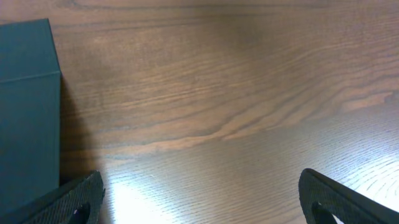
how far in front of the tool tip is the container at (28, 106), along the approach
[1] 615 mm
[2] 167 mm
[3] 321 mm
[2]
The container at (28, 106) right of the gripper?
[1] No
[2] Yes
[1]
